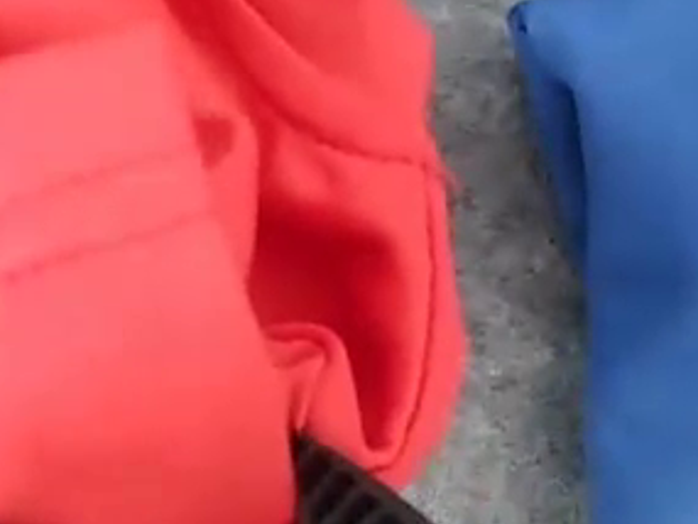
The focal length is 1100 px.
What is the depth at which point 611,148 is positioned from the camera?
171 millimetres

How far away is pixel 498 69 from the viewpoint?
19.4 centimetres

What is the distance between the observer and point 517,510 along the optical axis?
0.212 metres

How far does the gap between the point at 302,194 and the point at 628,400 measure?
0.220 feet

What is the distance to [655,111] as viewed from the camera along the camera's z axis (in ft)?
0.562

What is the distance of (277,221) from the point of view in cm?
16.3

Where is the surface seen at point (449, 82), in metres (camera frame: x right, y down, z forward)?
(0.017, -0.031, 0.193)

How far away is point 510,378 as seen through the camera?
0.676 feet

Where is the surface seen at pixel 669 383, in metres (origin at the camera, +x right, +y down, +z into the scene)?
(0.053, 0.020, 0.184)

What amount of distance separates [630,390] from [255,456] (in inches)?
3.70

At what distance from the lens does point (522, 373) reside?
206 millimetres

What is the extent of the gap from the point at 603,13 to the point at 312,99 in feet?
0.155

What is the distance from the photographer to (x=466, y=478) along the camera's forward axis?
209mm

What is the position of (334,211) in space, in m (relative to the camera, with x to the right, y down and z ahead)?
(-0.002, -0.007, 0.162)

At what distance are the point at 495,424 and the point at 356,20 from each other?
3.32 inches

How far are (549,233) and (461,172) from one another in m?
0.020

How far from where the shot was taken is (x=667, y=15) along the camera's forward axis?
172 mm

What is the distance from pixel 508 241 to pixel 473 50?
0.035 metres
